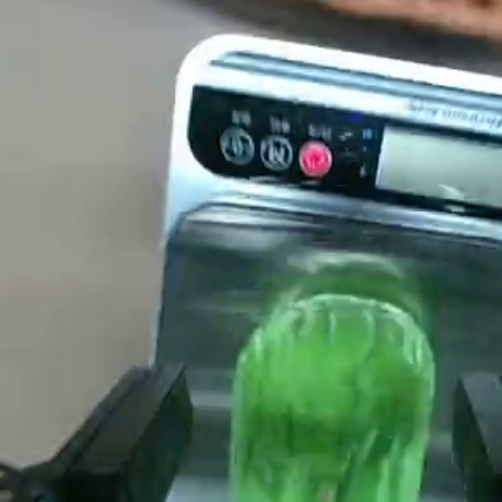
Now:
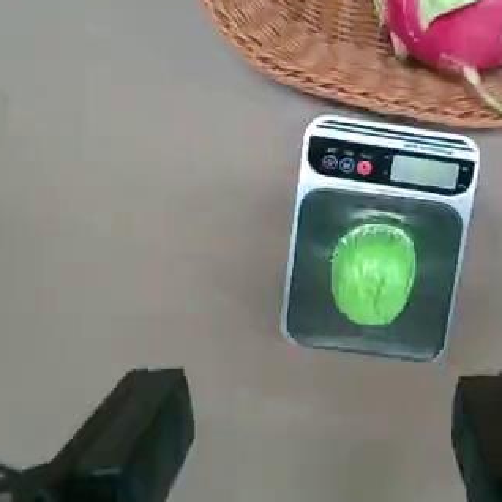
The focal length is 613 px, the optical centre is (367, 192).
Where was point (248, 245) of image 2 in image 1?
[72, 325]
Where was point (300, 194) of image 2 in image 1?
[171, 213]
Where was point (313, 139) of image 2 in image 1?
[199, 94]
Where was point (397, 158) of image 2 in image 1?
[389, 138]
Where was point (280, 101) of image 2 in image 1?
[131, 12]
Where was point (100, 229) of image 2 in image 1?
out of view
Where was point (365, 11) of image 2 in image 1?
out of view
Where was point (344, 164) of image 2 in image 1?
[271, 152]
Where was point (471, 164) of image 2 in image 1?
out of view
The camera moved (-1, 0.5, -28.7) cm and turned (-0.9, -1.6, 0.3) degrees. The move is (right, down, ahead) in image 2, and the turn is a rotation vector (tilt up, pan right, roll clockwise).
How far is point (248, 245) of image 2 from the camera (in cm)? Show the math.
Match in image 1: (72, 325)
Lens distortion: small
Corrected for the turn = (72, 325) rotated by (0.9, 1.6, -0.3) degrees = (94, 315)
Disparity in x = 94 - 248 = -154 px
Pixels from centre = 94 - 367 = -273 px
Depth = (focal length · move right - pixels from centre · move ahead) / disparity = (613 · (-1) - (-273) · (-28.7)) / (-154) = (-613 - 7835.1) / (-154) = -8448.1 / (-154) = 54.9 cm
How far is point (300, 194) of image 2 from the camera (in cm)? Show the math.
Match in image 1: (171, 213)
Lens distortion: small
Corrected for the turn = (171, 213) rotated by (0.9, 1.6, -0.3) degrees = (190, 204)
Disparity in x = 190 - 300 = -110 px
Pixels from centre = 190 - 367 = -177 px
Depth = (focal length · move right - pixels from centre · move ahead) / disparity = (613 · (-1) - (-177) · (-28.7)) / (-110) = (-613 - 5079.9) / (-110) = -5692.9 / (-110) = 51.8 cm
